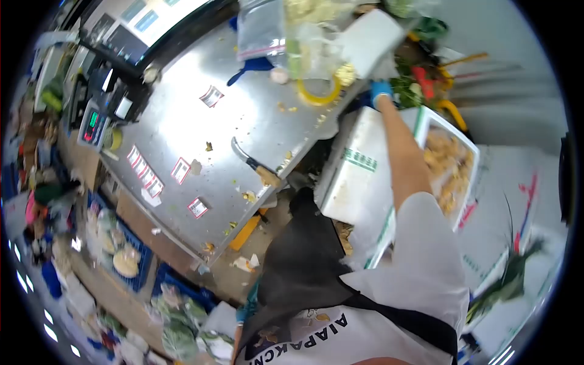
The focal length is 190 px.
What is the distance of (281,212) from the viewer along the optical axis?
4.661 ft

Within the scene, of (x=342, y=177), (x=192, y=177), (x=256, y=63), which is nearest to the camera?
(x=256, y=63)

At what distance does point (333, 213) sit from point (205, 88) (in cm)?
61.5

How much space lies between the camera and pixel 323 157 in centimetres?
124.0

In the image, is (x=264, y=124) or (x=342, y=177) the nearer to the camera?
(x=264, y=124)

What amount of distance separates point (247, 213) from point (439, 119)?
649mm

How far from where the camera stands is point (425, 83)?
106.5 centimetres

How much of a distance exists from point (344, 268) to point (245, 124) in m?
0.49

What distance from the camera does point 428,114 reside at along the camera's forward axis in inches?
15.70

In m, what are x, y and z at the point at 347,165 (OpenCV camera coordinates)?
(0.215, -0.055, 0.653)

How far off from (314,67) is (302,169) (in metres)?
0.94

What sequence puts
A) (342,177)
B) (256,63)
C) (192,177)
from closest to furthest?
(256,63) < (192,177) < (342,177)

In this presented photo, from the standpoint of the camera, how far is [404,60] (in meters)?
1.03

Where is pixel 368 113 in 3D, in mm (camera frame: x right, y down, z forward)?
(286, -238, 590)

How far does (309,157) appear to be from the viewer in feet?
4.12

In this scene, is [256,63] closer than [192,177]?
Yes

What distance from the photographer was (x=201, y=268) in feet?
4.81

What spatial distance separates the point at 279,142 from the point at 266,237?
1.11 m

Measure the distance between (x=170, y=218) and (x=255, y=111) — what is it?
45.8cm

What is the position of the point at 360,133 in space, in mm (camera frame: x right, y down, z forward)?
(258, -170, 620)

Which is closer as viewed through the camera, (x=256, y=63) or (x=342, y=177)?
(x=256, y=63)

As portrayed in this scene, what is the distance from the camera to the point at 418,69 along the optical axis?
3.378ft

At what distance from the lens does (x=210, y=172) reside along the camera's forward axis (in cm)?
51.4
